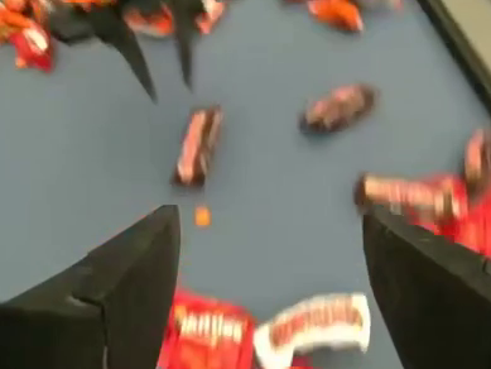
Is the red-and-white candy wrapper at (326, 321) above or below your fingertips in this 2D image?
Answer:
below
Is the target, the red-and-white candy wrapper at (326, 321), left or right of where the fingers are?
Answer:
right
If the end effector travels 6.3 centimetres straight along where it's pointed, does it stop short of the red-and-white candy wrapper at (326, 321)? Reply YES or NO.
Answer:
YES
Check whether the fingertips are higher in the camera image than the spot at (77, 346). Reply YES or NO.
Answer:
YES
